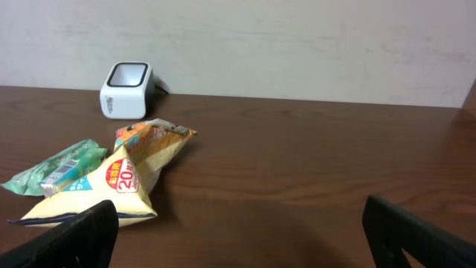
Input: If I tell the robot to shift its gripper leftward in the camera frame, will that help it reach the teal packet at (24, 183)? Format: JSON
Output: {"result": "yes"}
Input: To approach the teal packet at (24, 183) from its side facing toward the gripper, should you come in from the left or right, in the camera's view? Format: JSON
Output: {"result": "right"}
